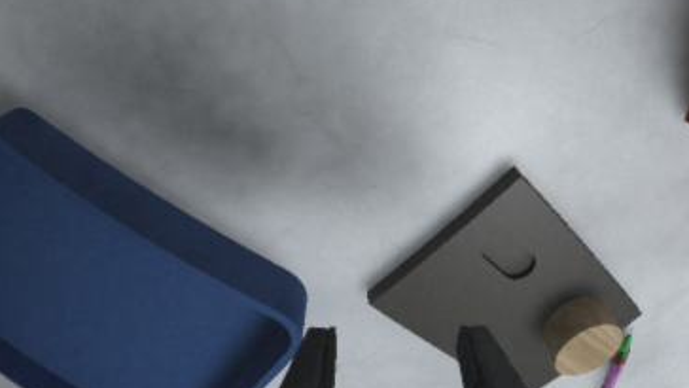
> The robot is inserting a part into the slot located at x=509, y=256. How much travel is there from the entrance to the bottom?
0.4 cm
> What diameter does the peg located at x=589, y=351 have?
3.4 cm
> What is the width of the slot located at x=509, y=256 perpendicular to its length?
1.4 cm
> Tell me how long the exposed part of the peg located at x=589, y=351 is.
1.9 cm
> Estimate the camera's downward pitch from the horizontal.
62 deg
